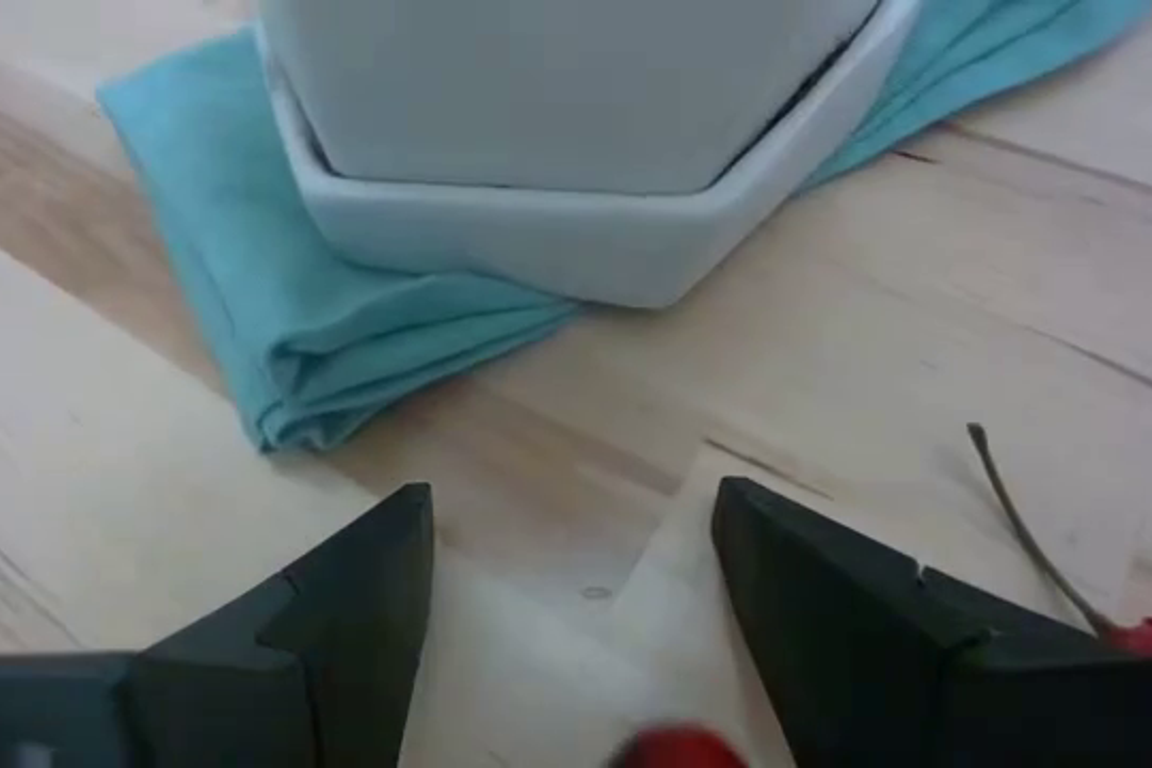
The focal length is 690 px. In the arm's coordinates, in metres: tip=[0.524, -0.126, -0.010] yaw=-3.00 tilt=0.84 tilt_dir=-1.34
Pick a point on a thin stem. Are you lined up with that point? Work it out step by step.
Thin stem: at (1025, 534)
Going straight down, the gripper lands at: (580, 519)
Offset right in the image ≈ 0.069 m
Offset up in the image ≈ -0.004 m
Image right, in the arm's axes = (cos(yaw), sin(yaw)) = (cos(-3.00), sin(-3.00)) = (-0.990, -0.141)
Image up, in the arm's axes = (-sin(yaw), cos(yaw)) = (0.141, -0.990)
Move = offset right × image right + offset up × image up = 0.069 × (-0.990, -0.141) + (-0.004) × (0.141, -0.990) = (-0.069, -0.006) m
Goal = tip + move = (0.524, -0.126) + (-0.069, -0.006) = (0.455, -0.132) m
Length of the move = √((-0.069)² + (-0.006)²) = 0.069 m
Lined up (within 0.02 m)? 0.069 ≥ 0.02, so no
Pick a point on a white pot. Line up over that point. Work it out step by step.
White pot: at (574, 129)
Going straight down, the gripper lands at: (580, 519)
Offset right in the image ≈ 0.002 m
Offset up in the image ≈ 0.044 m
Image right, in the arm's axes = (cos(yaw), sin(yaw)) = (cos(-3.00), sin(-3.00)) = (-0.990, -0.141)
Image up, in the arm's axes = (-sin(yaw), cos(yaw)) = (0.141, -0.990)
Move = offset right × image right + offset up × image up = 0.002 × (-0.990, -0.141) + 0.044 × (0.141, -0.990) = (0.004, -0.044) m
Goal = tip + move = (0.524, -0.126) + (0.004, -0.044) = (0.528, -0.170) m
Length of the move = √(0.004² + (-0.044)²) = 0.044 m
Lined up before moving (within 0.02 m)? 0.044 ≥ 0.02, so no
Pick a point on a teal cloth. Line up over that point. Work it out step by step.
Teal cloth: at (321, 321)
Going straight down, the gripper lands at: (580, 519)
Offset right in the image ≈ -0.040 m
Offset up in the image ≈ 0.027 m
Image right, in the arm's axes = (cos(yaw), sin(yaw)) = (cos(-3.00), sin(-3.00)) = (-0.990, -0.141)
Image up, in the arm's axes = (-sin(yaw), cos(yaw)) = (0.141, -0.990)
Move = offset right × image right + offset up × image up = -0.040 × (-0.990, -0.141) + 0.027 × (0.141, -0.990) = (0.043, -0.021) m
Goal = tip + move = (0.524, -0.126) + (0.043, -0.021) = (0.567, -0.147) m
Length of the move = √(0.043² + (-0.021)²) = 0.048 m
Lined up before moving (within 0.02 m)? 0.048 ≥ 0.02, so no
